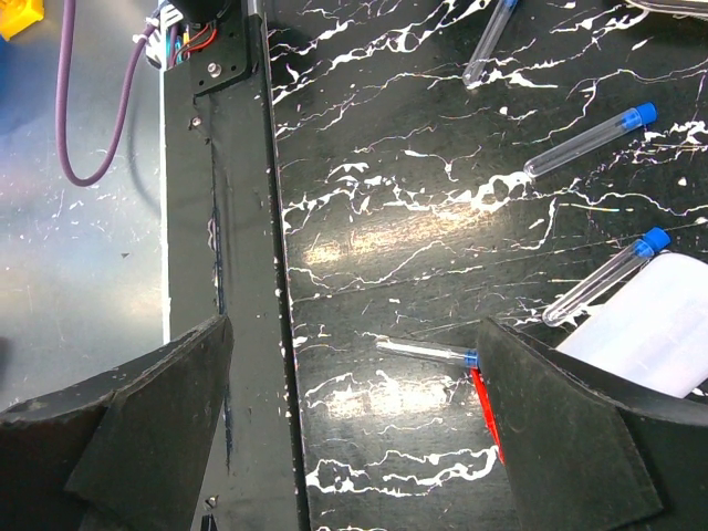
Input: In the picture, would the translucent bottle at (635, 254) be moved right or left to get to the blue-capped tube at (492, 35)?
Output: Left
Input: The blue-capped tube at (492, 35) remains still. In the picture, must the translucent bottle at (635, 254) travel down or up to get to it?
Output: Up
